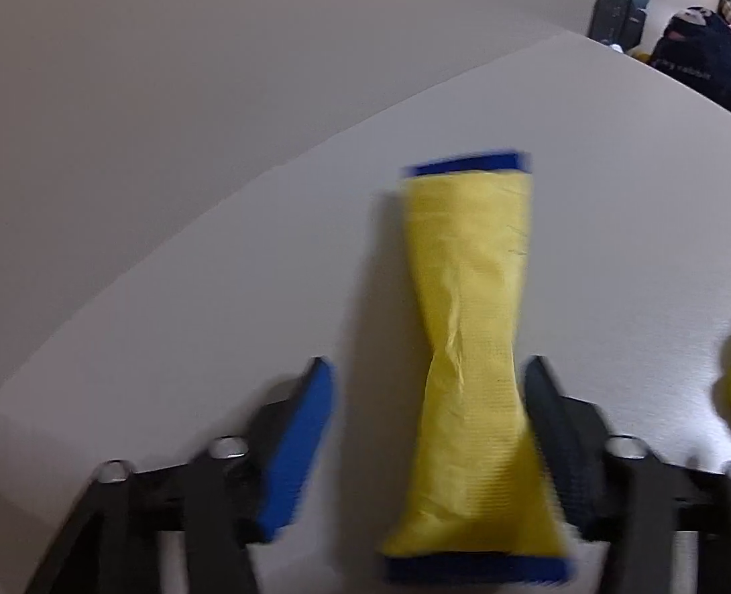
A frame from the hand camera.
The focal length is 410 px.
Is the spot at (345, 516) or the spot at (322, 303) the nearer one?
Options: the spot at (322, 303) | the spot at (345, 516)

the spot at (345, 516)

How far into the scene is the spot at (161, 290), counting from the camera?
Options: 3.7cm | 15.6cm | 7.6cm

15.6cm

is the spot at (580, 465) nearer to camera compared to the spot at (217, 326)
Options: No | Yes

Yes

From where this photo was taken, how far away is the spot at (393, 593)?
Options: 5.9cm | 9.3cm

9.3cm

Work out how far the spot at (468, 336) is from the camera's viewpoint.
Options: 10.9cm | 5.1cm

10.9cm

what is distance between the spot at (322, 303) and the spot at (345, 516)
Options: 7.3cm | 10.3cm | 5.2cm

7.3cm

